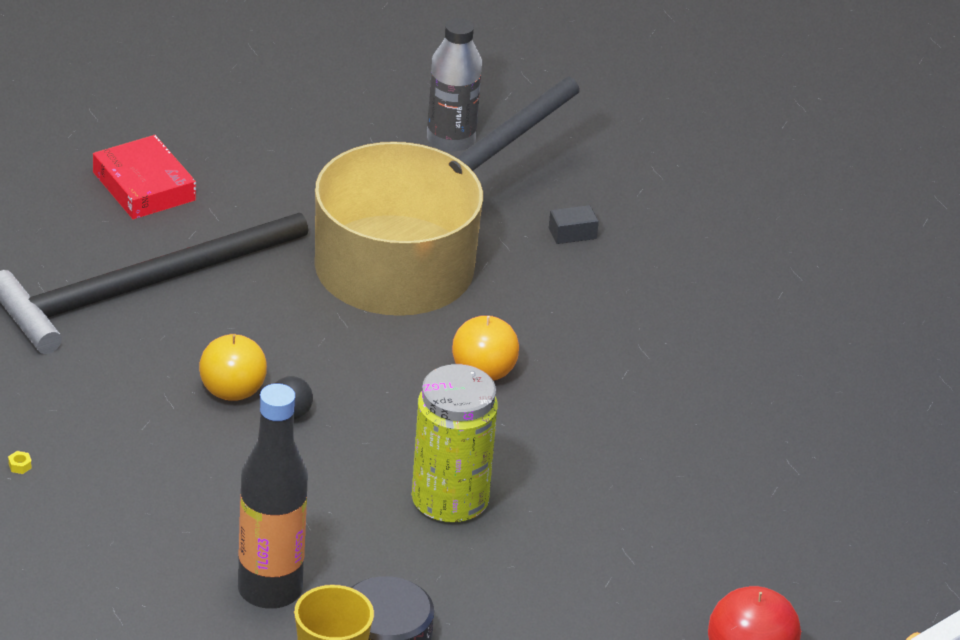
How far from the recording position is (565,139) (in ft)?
12.494

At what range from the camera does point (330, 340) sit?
3515mm

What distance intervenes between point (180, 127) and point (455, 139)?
0.974 feet

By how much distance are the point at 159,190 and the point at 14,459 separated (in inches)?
16.68

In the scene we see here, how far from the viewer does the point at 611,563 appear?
10.782 feet

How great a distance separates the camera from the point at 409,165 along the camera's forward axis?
363.6 centimetres

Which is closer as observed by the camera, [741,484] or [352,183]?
[741,484]

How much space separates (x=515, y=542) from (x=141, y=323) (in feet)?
1.566

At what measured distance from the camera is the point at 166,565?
10.644 feet

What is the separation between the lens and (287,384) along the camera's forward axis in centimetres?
339.2

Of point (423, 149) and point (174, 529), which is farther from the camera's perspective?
point (423, 149)

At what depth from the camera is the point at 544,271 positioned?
3.625 meters

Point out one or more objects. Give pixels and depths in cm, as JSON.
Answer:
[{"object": "bottle", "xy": [454, 89], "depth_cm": 372.6}, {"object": "can", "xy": [398, 609], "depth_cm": 316.8}]

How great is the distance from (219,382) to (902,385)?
2.255 feet

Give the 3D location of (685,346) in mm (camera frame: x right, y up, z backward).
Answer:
(208, -27, -3544)

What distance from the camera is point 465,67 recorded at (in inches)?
146.23

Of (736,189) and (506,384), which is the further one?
(736,189)

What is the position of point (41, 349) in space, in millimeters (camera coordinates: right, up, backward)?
(-433, -29, -3461)
